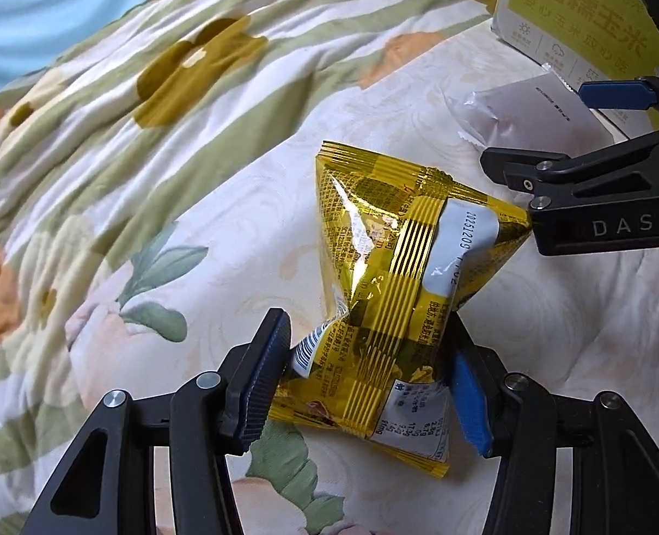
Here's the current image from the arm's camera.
1. please estimate depth for the gold snack packet at (392, 302)
Reply in plain English.
Somewhere near 3.6 in.
2. please estimate depth for the point at (422, 226)
Reply in plain English.
Somewhere near 3.6 in.
3. please estimate depth for the point at (98, 277)
Reply in plain English.
Somewhere near 15.2 in.
4. please estimate depth for the point at (233, 377)
Reply in plain English.
Somewhere near 3.3 in.
5. please estimate depth for the point at (171, 22)
Reply in plain English.
Somewhere near 21.0 in.
6. please estimate depth for the point at (394, 299)
Reply in plain English.
Somewhere near 3.6 in.
